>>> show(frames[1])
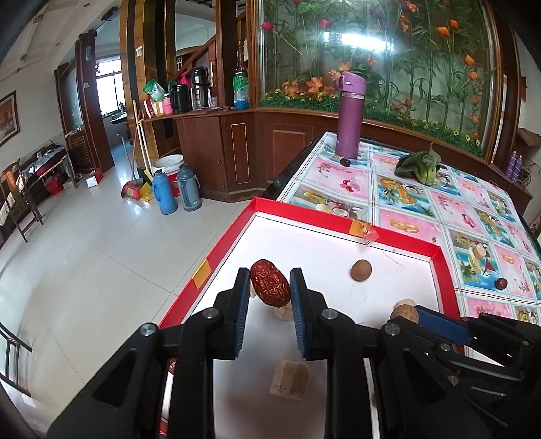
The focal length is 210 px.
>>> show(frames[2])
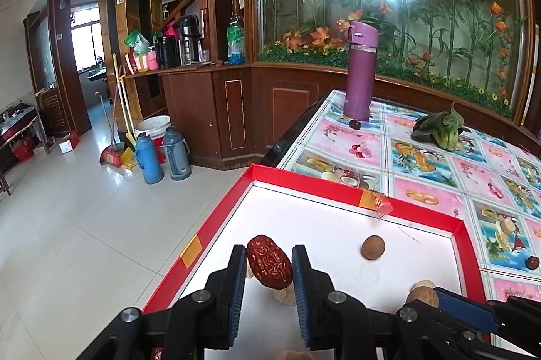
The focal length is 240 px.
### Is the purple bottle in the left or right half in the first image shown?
right

